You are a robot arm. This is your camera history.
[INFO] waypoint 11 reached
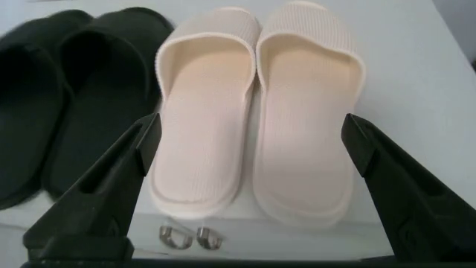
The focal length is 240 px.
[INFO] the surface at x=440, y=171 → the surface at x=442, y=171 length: 0.2 cm.
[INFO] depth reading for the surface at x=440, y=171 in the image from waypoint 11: 22.2 cm.
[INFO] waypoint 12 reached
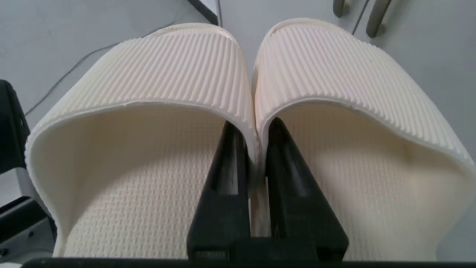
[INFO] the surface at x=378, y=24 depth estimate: 35.5 cm.
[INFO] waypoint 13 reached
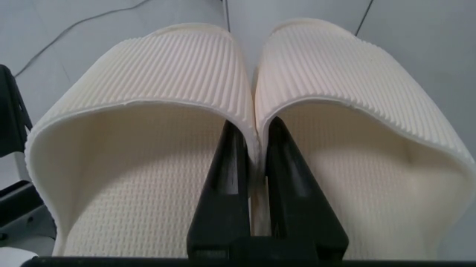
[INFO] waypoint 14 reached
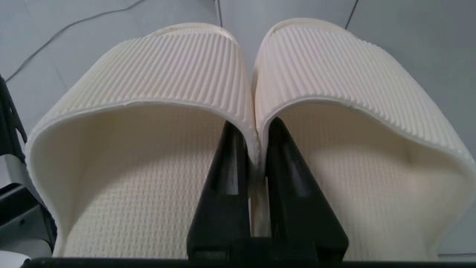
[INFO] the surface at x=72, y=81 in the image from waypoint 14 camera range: 80.6 cm.
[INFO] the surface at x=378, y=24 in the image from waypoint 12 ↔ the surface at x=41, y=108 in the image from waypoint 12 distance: 112.4 cm.
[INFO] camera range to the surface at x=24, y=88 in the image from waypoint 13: 82.2 cm.
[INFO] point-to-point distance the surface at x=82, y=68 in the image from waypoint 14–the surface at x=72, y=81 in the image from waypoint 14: 5.6 cm.
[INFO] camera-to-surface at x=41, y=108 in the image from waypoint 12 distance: 93.5 cm.
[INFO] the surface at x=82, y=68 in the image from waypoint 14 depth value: 82.2 cm.
